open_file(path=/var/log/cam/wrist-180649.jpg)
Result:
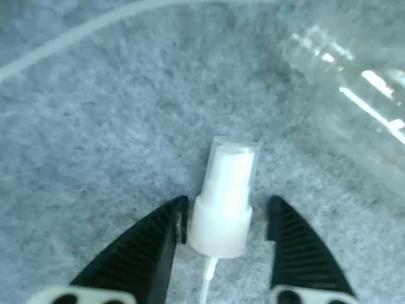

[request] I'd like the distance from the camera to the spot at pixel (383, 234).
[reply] 12.8 centimeters.
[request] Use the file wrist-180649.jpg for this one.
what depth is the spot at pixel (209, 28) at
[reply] Somewhere near 10.7 centimeters.
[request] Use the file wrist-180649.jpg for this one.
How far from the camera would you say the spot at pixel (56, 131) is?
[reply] The camera is 11.5 centimeters from the spot at pixel (56, 131).
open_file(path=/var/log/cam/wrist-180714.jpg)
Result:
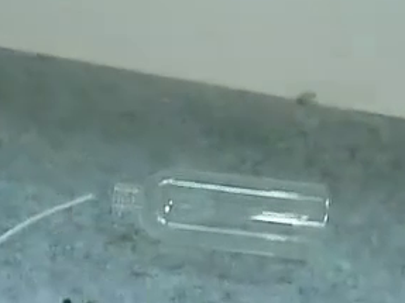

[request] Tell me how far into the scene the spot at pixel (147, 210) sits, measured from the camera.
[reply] The depth is 36.4 centimeters.
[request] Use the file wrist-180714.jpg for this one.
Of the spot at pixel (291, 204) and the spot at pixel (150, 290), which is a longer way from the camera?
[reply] The spot at pixel (291, 204) is the farther one.
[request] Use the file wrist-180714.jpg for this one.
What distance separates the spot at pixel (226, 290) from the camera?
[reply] About 32.0 centimeters from the camera.
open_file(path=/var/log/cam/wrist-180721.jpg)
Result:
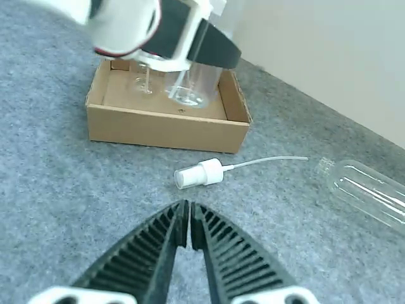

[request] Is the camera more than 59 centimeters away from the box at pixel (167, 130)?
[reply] nope
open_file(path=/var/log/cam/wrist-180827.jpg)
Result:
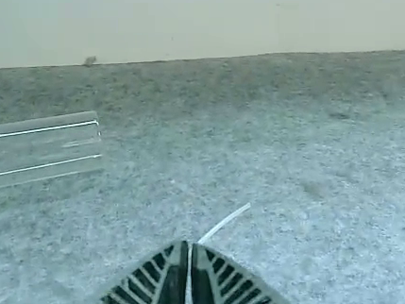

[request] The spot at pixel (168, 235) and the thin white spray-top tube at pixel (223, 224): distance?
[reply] I'd say 3.6 centimeters.
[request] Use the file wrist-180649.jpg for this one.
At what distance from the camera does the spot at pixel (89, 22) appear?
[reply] Approximately 10.5 centimeters.
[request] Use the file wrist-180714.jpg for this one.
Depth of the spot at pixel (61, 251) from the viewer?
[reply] The camera is 32.8 centimeters from the spot at pixel (61, 251).
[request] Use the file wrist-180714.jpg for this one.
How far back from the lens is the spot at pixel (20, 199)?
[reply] 35.9 centimeters.
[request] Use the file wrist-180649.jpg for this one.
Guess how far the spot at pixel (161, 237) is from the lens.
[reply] Close to 10.0 centimeters.
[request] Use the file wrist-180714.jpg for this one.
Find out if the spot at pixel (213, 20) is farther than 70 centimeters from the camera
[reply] nope
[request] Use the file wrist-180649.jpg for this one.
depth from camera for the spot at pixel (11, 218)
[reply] The camera is 11.8 centimeters from the spot at pixel (11, 218).
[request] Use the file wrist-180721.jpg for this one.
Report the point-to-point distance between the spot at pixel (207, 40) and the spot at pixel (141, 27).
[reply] About 4.0 centimeters apart.
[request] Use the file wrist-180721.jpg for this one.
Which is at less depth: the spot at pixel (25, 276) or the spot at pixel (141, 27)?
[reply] The spot at pixel (141, 27) is closer.
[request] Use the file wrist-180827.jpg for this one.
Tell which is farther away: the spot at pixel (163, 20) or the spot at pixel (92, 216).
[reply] The spot at pixel (163, 20).
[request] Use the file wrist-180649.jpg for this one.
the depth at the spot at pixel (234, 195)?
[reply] 11.6 centimeters, roughly.
